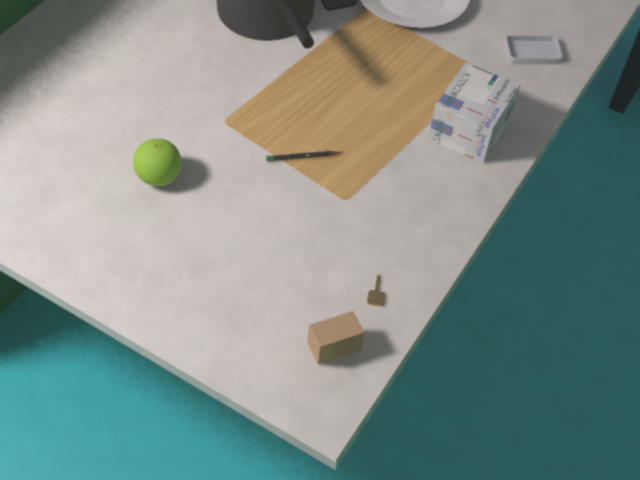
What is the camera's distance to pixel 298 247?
1646 millimetres

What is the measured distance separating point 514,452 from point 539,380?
0.663 feet

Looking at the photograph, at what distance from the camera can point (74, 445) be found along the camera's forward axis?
2180mm

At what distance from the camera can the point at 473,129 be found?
68.41 inches

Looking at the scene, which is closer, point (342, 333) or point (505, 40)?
point (342, 333)

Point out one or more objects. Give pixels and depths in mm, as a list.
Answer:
- tray [533, 49]: 1975 mm
- key [376, 295]: 1593 mm

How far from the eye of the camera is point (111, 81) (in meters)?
1.856

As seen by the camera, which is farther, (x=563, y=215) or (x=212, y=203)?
(x=563, y=215)

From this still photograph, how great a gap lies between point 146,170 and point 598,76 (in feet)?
5.871

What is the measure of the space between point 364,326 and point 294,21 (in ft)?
1.908

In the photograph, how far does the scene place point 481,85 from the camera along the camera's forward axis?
1.780 metres

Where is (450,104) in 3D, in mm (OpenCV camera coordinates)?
(227, -235, 1746)

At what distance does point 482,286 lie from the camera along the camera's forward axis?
2505 mm

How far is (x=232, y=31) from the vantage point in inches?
77.15

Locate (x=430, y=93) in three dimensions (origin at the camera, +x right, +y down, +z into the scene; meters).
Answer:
(0.207, -0.275, 1.885)

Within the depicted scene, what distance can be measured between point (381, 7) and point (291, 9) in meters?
0.271

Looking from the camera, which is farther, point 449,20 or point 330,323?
point 449,20

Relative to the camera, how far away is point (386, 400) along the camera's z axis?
229.3cm
